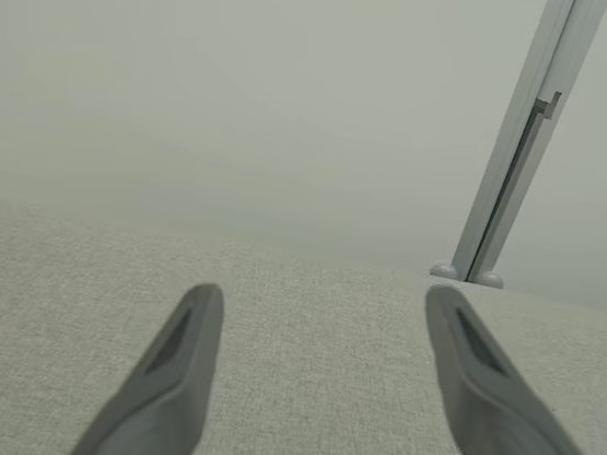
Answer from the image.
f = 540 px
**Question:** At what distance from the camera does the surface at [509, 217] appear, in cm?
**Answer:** roughly 72.7 cm

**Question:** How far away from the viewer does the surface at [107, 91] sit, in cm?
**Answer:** roughly 70.3 cm

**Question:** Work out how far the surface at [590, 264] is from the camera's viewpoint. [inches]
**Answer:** roughly 29.2 in

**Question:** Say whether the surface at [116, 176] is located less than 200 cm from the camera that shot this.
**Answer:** yes

